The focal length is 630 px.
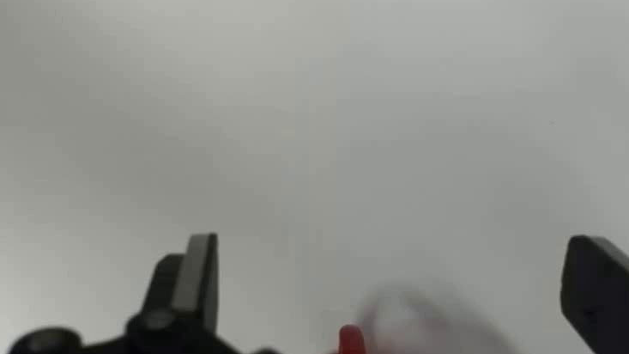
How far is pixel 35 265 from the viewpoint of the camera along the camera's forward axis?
1.239ft

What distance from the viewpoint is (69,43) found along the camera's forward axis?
35.6 centimetres

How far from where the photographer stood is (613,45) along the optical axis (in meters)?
0.37

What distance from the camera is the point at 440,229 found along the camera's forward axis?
0.38 meters

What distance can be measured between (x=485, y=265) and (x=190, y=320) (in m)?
0.30

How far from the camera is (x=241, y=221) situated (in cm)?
37.8

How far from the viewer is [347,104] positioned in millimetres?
369

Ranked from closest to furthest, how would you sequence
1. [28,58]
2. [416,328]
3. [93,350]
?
[93,350], [28,58], [416,328]

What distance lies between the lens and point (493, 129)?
375mm

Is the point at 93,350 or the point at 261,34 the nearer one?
the point at 93,350

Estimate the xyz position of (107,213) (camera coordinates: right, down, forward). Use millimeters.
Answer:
(-125, 22, 373)

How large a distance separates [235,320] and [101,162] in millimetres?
126

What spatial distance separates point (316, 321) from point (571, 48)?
218mm

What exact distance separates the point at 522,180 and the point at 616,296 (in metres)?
0.25

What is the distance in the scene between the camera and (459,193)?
1.248 feet

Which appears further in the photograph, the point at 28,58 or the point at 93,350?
the point at 28,58

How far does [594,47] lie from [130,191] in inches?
11.03

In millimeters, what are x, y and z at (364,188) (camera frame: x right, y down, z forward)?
(29, 7, 377)

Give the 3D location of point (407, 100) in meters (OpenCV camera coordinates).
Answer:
(0.053, -0.044, 0.370)

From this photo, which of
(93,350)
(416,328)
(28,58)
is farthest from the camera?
(416,328)

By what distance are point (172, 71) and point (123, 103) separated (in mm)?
35

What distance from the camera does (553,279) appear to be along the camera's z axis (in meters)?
0.39
